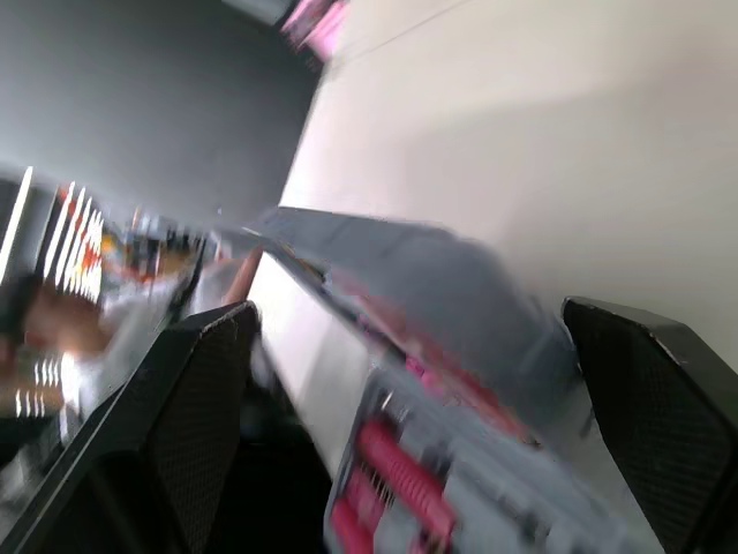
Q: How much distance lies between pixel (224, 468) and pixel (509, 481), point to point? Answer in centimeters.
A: 15.2 centimeters
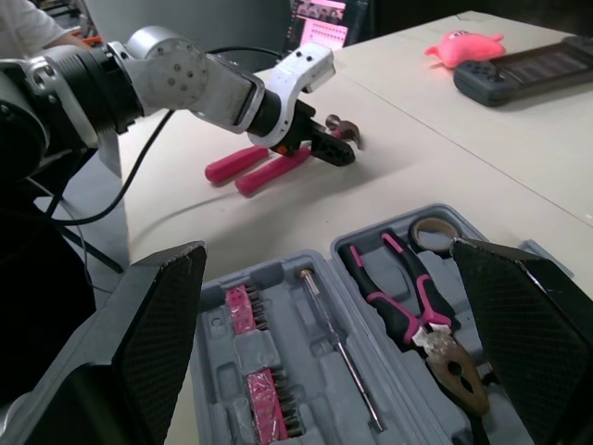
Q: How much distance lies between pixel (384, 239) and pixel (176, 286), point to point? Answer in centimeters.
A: 25.9 centimeters
